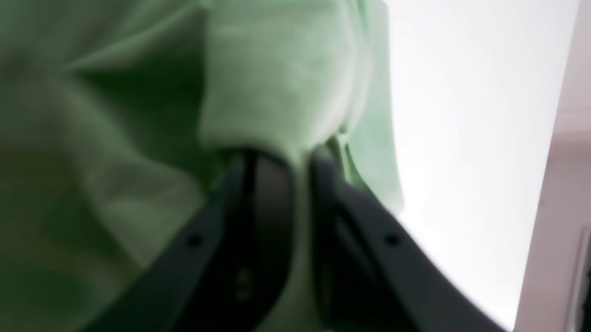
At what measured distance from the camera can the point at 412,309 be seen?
0.212ft

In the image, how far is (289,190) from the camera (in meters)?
0.101

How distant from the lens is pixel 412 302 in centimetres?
6.6

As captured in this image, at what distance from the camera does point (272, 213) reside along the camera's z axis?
99 millimetres

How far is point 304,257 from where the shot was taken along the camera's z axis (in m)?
0.100

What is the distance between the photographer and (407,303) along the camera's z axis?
2.61 inches

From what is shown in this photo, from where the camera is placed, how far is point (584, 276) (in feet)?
4.631
